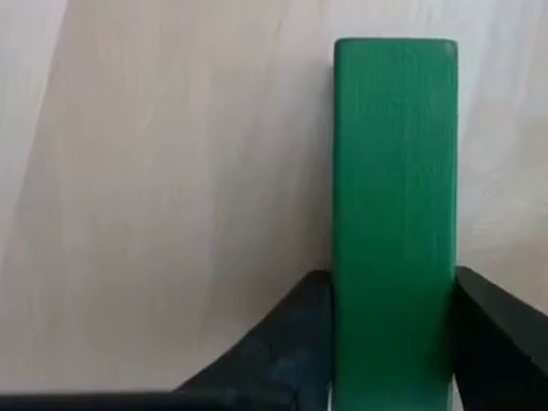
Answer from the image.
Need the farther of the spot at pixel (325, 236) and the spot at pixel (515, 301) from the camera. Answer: spot at pixel (325, 236)
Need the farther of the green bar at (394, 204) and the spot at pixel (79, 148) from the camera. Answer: spot at pixel (79, 148)
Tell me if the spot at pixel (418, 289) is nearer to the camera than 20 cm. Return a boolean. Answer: True
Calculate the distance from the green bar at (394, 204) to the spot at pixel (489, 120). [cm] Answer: 3.4
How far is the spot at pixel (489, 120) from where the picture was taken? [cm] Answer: 10.4
